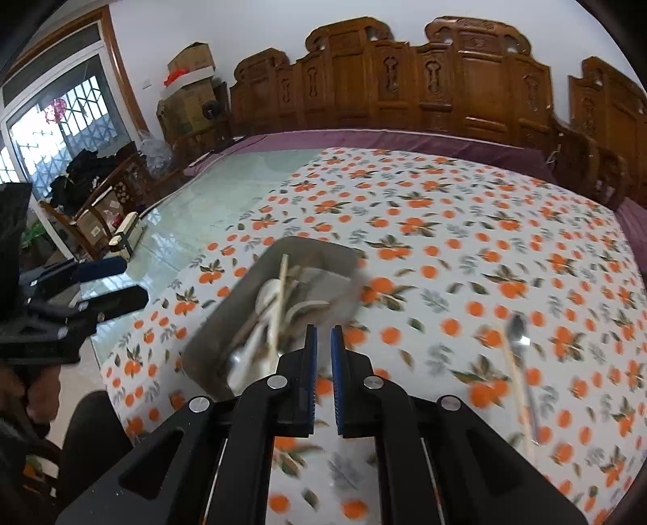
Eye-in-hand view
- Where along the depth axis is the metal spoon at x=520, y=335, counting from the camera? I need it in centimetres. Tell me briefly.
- Depth: 20.4 cm.
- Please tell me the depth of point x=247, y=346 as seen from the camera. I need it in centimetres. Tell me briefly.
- Somewhere near 24.4 cm.
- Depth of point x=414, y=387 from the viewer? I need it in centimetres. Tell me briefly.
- Close to 20.6 cm.
